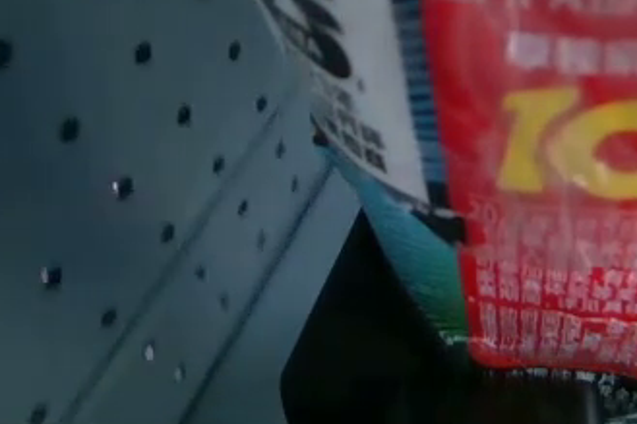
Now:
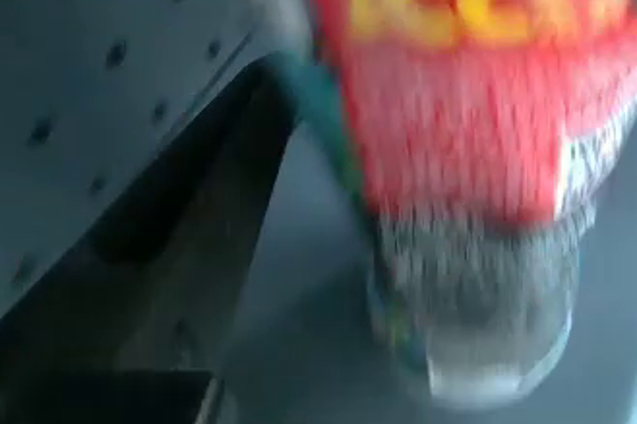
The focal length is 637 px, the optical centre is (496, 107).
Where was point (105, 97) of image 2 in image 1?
[115, 237]
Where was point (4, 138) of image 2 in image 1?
[18, 298]
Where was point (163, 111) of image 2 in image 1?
[170, 232]
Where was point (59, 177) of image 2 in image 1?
[72, 322]
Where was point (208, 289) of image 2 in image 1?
on the gripper
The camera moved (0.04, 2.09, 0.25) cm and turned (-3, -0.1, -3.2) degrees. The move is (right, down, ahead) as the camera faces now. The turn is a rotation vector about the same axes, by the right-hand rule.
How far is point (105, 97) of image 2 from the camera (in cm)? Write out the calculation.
Match in image 1: (115, 237)
Lens distortion: small
Corrected for the turn = (115, 237) rotated by (3, 0.1, 3.2) degrees = (114, 181)
Parallax in y = 181 - 97 = 84 px
Pixels from centre = 181 - 107 = 74 px
Depth = (focal length * move down - pixels from centre * move ahead) / parallax = (637 * 2.09 - 74 * 0.25) / 84 = (1331.33 - 18.5) / 84 = 1312.83 / 84 = 15.6 cm
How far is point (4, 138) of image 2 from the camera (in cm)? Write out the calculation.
Match in image 1: (18, 298)
Lens distortion: too large to triangulate
Estimated depth ≈ 13.1 cm
